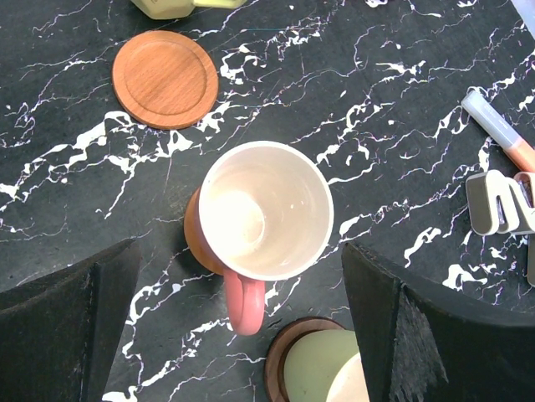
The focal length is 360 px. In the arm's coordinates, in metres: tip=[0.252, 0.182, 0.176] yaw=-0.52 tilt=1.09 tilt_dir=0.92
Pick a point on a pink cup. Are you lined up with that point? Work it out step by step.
Pink cup: pixel (258, 221)
Going straight down, the gripper lands at: (218, 255)
Error right in the image ≈ 0.048 m
Error up in the image ≈ 0.035 m
Image right, in the arm's axes = (cos(yaw), sin(yaw)) = (cos(-0.52), sin(-0.52)) = (0.868, -0.497)
Image up, in the arm's axes = (-sin(yaw), cos(yaw)) = (0.497, 0.868)
Move = error right × image right + error up × image up = 0.048 × (0.868, -0.497) + 0.035 × (0.497, 0.868) = (0.059, 0.007) m
Goal = tip + move = (0.252, 0.182) + (0.059, 0.007) = (0.311, 0.189) m
Length of the move = √(0.059² + 0.007²) = 0.059 m
Lined up (within 0.02 m)? 0.059 ≥ 0.02, so no
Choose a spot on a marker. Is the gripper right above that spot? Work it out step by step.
Marker: pixel (524, 157)
Going straight down, the gripper lands at: (218, 255)
Error right in the image ≈ 0.350 m
Error up in the image ≈ 0.117 m
Image right, in the arm's axes = (cos(yaw), sin(yaw)) = (cos(-0.52), sin(-0.52)) = (0.868, -0.497)
Image up, in the arm's axes = (-sin(yaw), cos(yaw)) = (0.497, 0.868)
Move = error right × image right + error up × image up = 0.350 × (0.868, -0.497) + 0.117 × (0.497, 0.868) = (0.362, -0.072) m
Goal = tip + move = (0.252, 0.182) + (0.362, -0.072) = (0.614, 0.110) m
Length of the move = √(0.362² + (-0.072)²) = 0.369 m
Lined up (within 0.02 m)? 0.369 ≥ 0.02, so no
